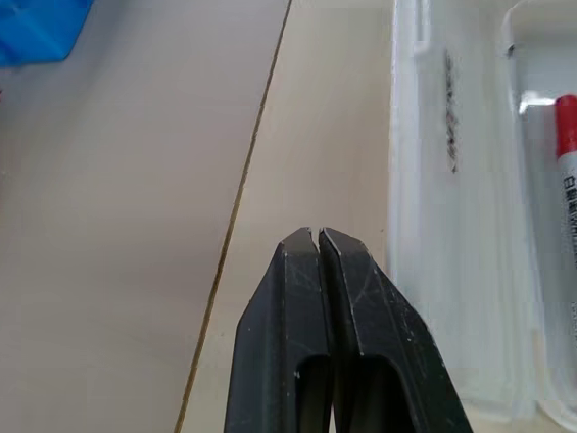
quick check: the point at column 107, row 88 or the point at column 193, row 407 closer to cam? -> The point at column 193, row 407.
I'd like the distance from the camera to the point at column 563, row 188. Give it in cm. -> 16.7 centimetres.
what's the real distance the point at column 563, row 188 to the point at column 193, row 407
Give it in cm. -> 18.3 centimetres.
